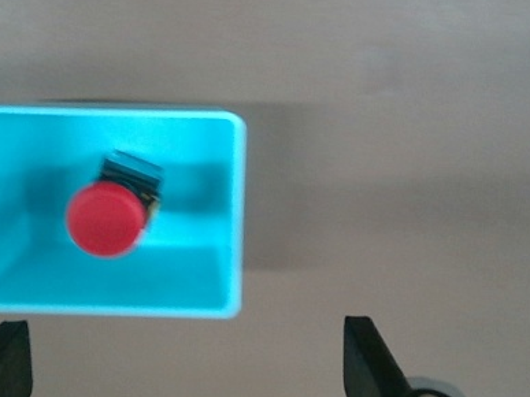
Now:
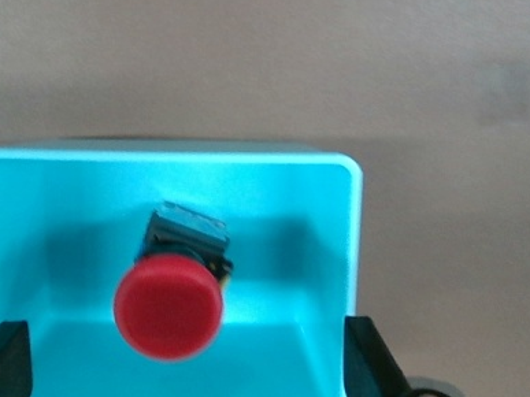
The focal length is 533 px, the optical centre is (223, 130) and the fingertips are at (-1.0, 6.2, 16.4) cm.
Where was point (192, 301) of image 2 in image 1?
[119, 215]
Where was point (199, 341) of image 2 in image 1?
[124, 244]
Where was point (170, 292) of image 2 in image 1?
[103, 207]
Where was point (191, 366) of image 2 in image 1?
[123, 264]
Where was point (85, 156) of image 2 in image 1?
[50, 111]
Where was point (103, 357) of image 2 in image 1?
[66, 263]
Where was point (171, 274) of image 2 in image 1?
[105, 194]
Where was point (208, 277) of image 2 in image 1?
[134, 199]
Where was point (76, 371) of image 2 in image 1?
[45, 273]
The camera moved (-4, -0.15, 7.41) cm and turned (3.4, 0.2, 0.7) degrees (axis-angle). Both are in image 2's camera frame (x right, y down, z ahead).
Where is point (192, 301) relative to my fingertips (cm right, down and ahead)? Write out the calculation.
Match in image 1: (119, 215)
Lens distortion: small
With the camera's turn undone = (119, 215) rotated by (-3.4, -0.2, -0.7) degrees = (117, 249)
Shift in x = 117 − 192 = -75 px
Pixels from centre = 117 − 223 = -106 px
Depth = (focal length × move right − pixels from centre × move ahead) / shift = (533 × (-4) − (-106) × 7.41) / (-75) = (-2132 − (-785.46)) / (-75) = -1346.54 / (-75) = 18.0 cm
Right of the camera = (x − centre x) × depth / focal length = (192 − 223) × 18.0 / 533 = -1.0 cm
Down from the camera = (y − centre y) × depth / focal length = (301 − 130) × 18.0 / 533 = 5.8 cm
Offset = (right, down, depth) − fingertips = (-1.0, 5.8, 18.0) − (-1.0, 6.2, 16.4) = (0.0, -0.4, 1.6) cm
Between the fingers? no
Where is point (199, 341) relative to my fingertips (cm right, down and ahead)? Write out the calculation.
Match in image 1: (124, 244)
Lens distortion: small
With the camera's turn undone = (124, 244) rotated by (-3.4, -0.2, -0.7) degrees = (122, 279)
Shift in x = 122 − 199 = -77 px
Pixels from centre = 122 − 223 = -101 px
Depth = (focal length × move right − pixels from centre × move ahead) / shift = (533 × (-4) − (-101) × 7.41) / (-77) = (-2132 − (-748.41)) / (-77) = -1383.59 / (-77) = 18.0 cm
Right of the camera = (x − centre x) × depth / focal length = (199 − 223) × 18.0 / 533 = -0.8 cm
Down from the camera = (y − centre y) × depth / focal length = (341 − 130) × 18.0 / 533 = 7.1 cm
Offset = (right, down, depth) − fingertips = (-0.8, 7.1, 18.0) − (-1.0, 6.2, 16.4) = (0.2, 0.9, 1.6) cm
Between the fingers? maybe
